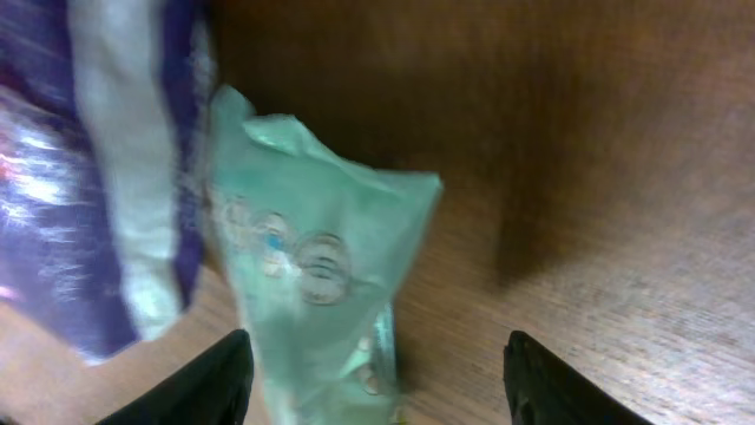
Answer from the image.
Am I, at my fingertips, closer than 2 cm to the teal packet at x=321, y=217? (Y/N)
=> N.
